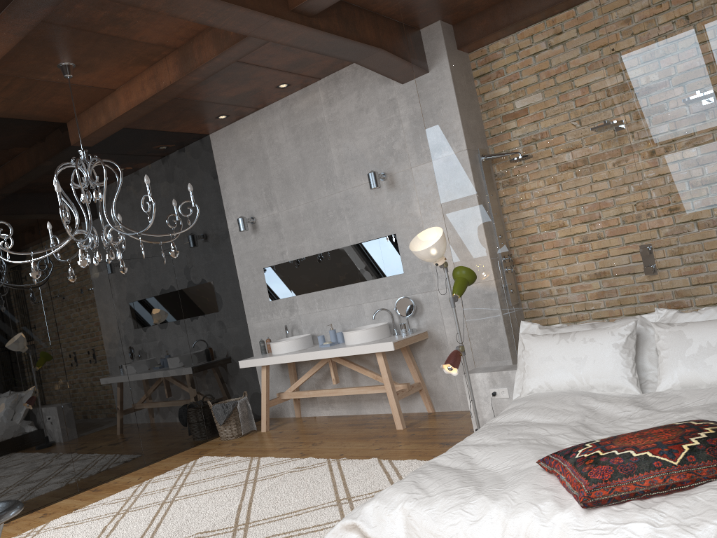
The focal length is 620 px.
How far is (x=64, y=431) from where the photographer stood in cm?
540

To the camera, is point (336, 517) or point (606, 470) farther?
point (336, 517)

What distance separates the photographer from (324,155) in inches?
245

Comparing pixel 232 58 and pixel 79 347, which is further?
pixel 79 347

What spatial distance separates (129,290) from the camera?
6.12 meters

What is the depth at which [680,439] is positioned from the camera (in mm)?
2207

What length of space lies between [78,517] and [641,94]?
4902 millimetres

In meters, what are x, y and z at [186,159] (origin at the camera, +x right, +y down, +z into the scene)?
(-1.92, -1.22, 6.94)

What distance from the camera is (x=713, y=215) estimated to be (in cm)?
365

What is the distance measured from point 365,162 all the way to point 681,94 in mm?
2902

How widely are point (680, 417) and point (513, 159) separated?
7.05 ft

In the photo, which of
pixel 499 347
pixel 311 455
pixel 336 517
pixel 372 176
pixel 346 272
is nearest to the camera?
pixel 336 517

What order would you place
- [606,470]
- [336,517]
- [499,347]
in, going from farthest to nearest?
[499,347]
[336,517]
[606,470]

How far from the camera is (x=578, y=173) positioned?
13.5ft

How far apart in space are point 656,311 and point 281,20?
2957 mm

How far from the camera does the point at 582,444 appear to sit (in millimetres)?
2376

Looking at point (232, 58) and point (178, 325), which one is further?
point (178, 325)

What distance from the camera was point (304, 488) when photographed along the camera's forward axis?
13.8ft

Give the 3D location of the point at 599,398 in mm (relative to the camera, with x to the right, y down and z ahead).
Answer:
(1310, 702, 3373)

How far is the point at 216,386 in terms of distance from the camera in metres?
6.71

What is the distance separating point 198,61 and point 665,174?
3.35m

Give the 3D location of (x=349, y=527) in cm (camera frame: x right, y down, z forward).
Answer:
(-4, 109, 261)

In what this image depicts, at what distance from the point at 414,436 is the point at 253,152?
11.8 ft
